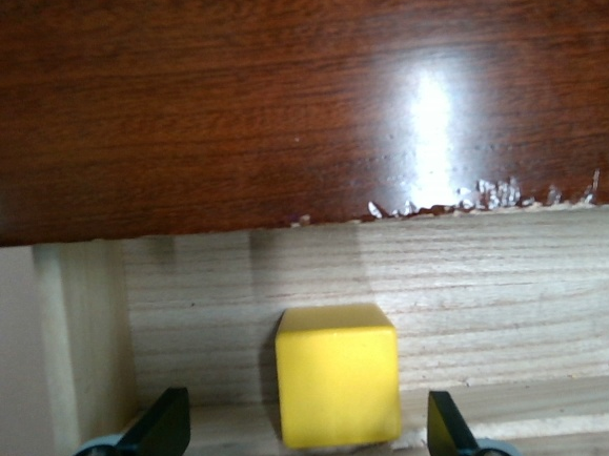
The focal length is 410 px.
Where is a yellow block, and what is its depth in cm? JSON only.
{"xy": [337, 373], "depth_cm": 16.9}
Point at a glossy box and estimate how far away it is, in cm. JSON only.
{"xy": [430, 98], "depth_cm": 12.4}
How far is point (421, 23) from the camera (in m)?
0.123
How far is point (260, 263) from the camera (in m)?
0.212
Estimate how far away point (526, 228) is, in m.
0.220
